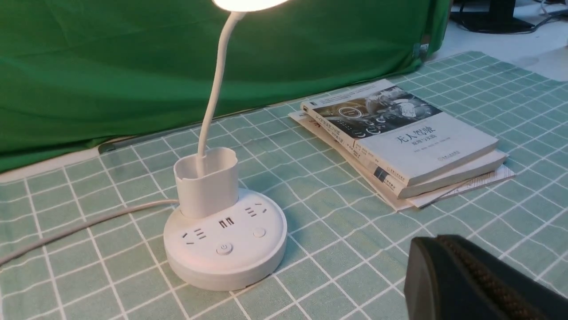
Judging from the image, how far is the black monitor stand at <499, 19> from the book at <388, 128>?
80.8 cm.
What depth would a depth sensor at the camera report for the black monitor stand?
115.5 cm.
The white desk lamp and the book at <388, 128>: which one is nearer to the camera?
The white desk lamp.
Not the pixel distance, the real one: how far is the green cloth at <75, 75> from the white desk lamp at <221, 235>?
32.0 cm.
